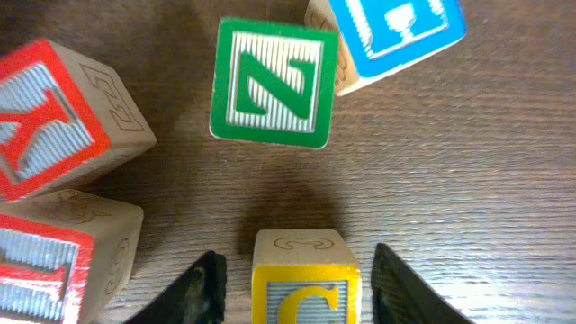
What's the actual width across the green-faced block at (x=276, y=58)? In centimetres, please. 3.0
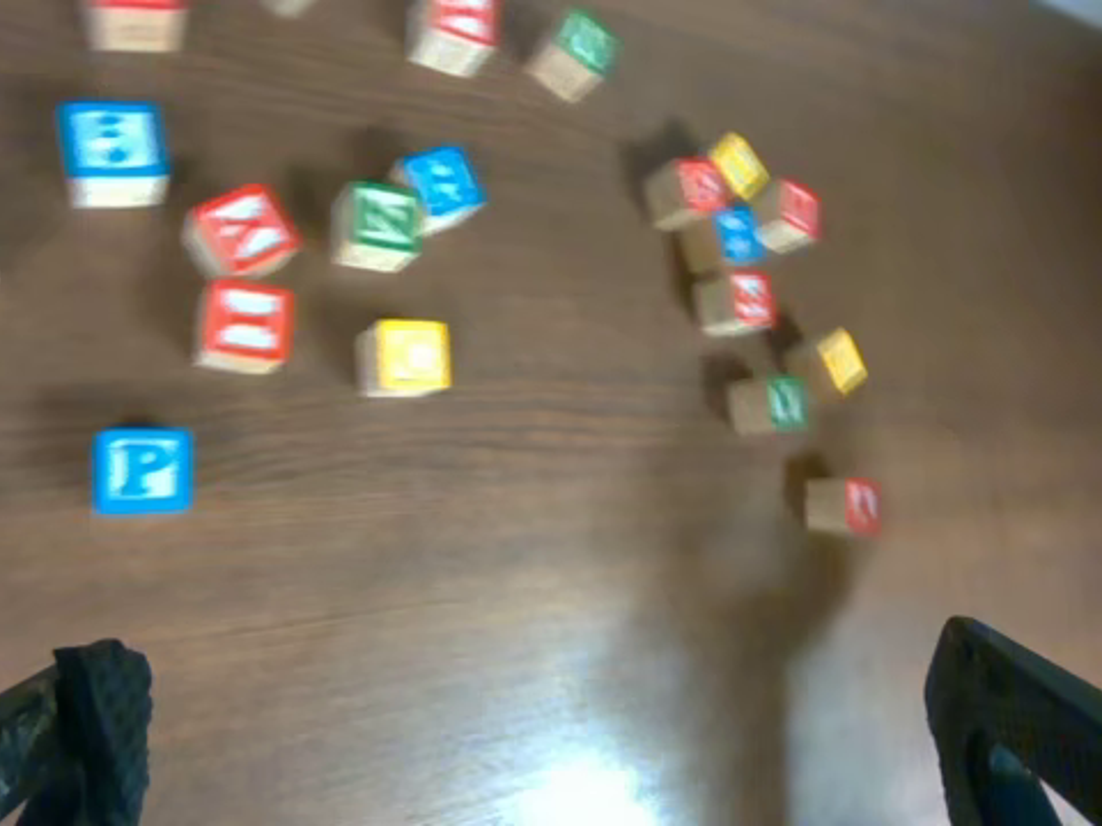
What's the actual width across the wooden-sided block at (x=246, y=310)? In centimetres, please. 3.6
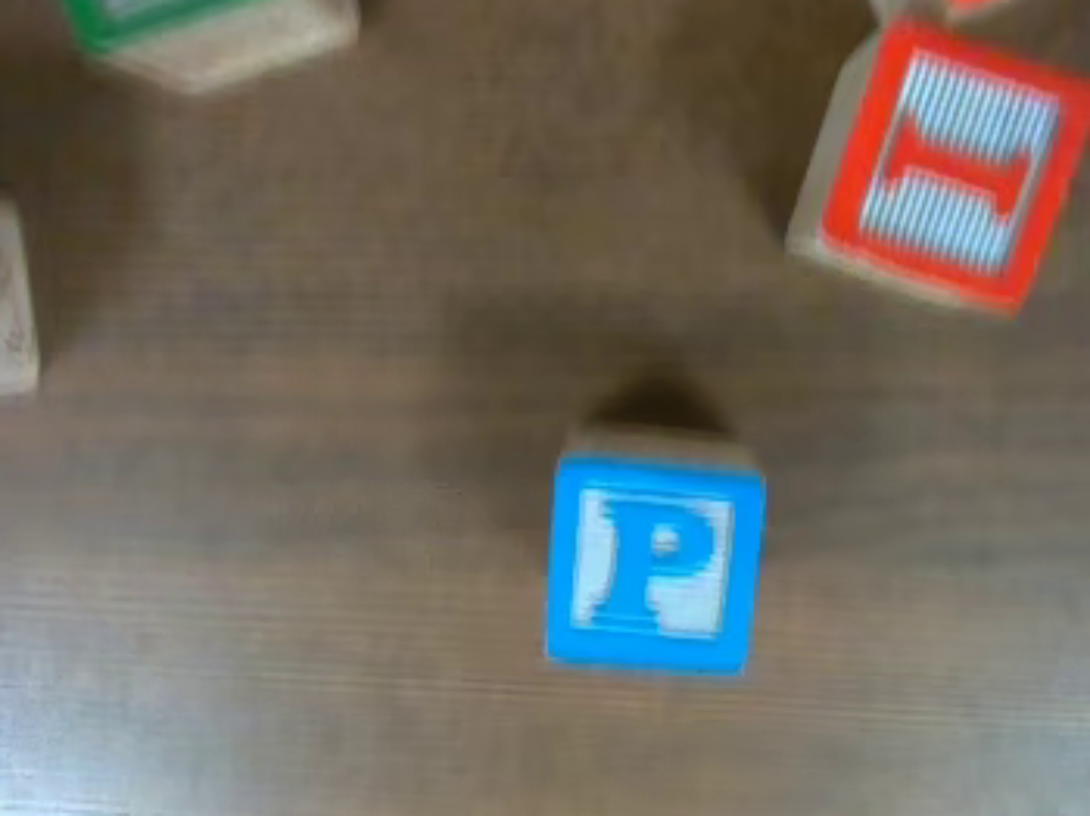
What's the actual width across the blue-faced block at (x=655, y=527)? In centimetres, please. 3.0
